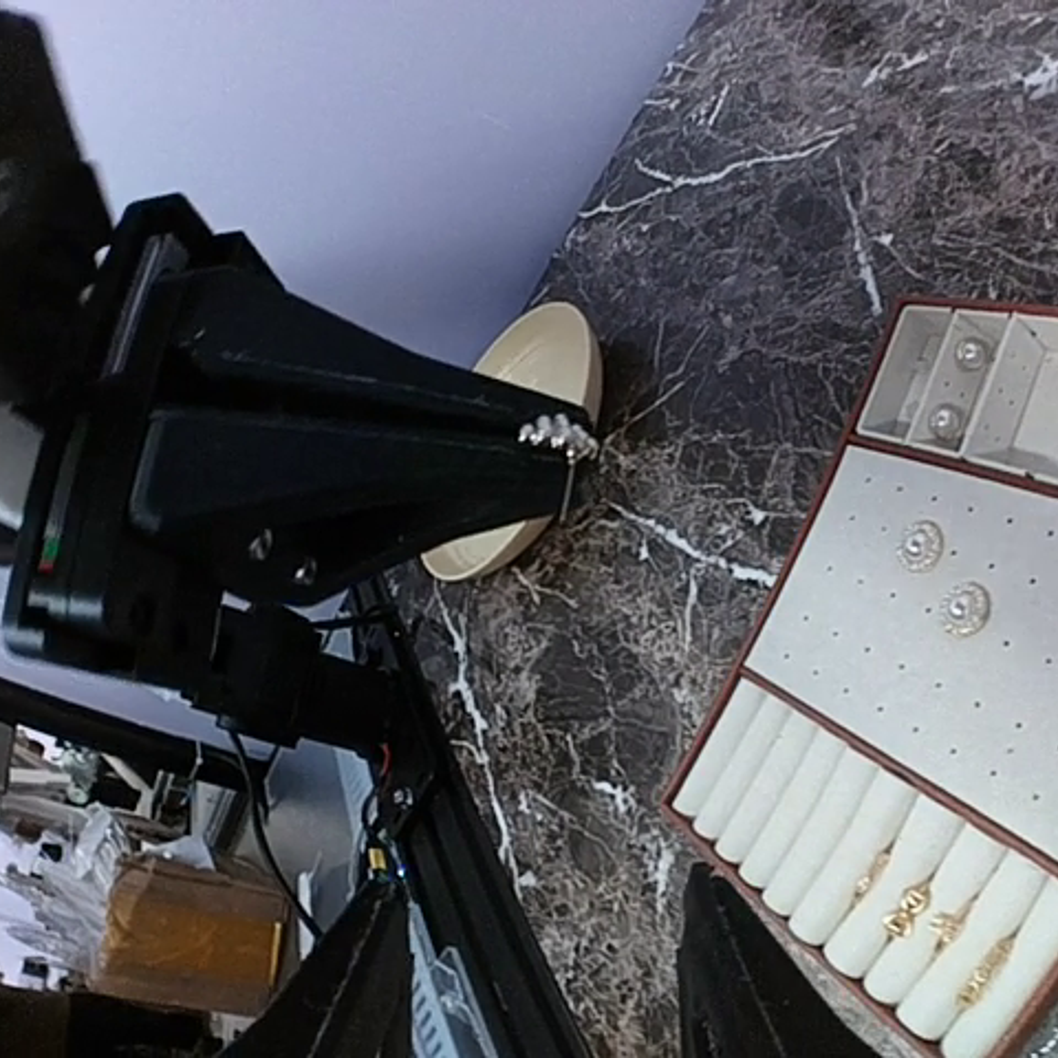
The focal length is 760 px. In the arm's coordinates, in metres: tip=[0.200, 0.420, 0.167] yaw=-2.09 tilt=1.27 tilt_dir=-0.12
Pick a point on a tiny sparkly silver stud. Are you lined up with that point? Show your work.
Tiny sparkly silver stud: pixel (924, 541)
Going straight down, the gripper lands at: (957, 914)
Error right in the picture ≈ 0.018 m, after correcting for the viewing angle (in raw pixels, the point is left of the landing spot)
Error up in the picture ≈ 0.108 m
Picture right, in the arm's axes = (cos(yaw), sin(yaw)) = (cos(-2.09), sin(-2.09)) = (-0.496, -0.868)
Picture up, in the arm's axes = (-sin(yaw), cos(yaw)) = (0.868, -0.496)
Move = error right × picture right + error up × picture up = 0.018 × (-0.496, -0.868) + 0.108 × (0.868, -0.496) = (0.085, -0.069) m
New position = tip + move = (0.200, 0.420) + (0.085, -0.069) = (0.285, 0.351) m
Length of the move = √(0.085² + (-0.069)²) = 0.109 m
Lined up (within 0.02 m)? 0.109 ≥ 0.02, so no
